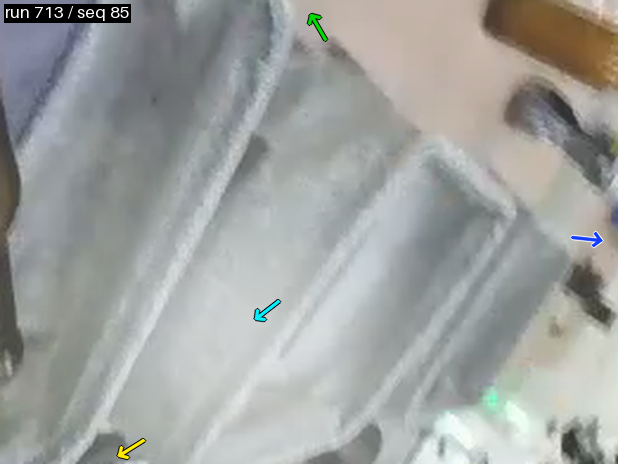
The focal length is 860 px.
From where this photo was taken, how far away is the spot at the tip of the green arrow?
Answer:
47.2 cm
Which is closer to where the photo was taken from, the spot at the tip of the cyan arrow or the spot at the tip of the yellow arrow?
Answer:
The spot at the tip of the cyan arrow
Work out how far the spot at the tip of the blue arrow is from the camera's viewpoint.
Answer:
215.9 cm
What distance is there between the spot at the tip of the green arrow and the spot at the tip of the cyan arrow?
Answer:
18.2 cm
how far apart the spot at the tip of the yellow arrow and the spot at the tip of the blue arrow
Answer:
166.8 cm
